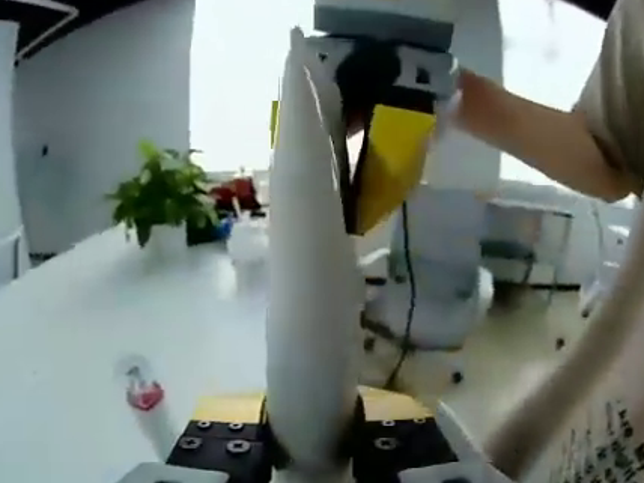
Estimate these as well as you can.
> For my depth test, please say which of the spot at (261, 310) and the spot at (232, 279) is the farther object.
the spot at (232, 279)
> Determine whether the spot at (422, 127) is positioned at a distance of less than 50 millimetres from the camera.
no
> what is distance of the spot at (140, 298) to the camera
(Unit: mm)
Maybe 730 millimetres.
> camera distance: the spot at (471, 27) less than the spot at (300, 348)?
no
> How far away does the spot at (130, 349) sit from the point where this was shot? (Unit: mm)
It's about 531 millimetres away.
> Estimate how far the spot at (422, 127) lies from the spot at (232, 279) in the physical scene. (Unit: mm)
Just about 826 millimetres.
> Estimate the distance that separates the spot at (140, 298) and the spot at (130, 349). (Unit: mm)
229 millimetres or so.
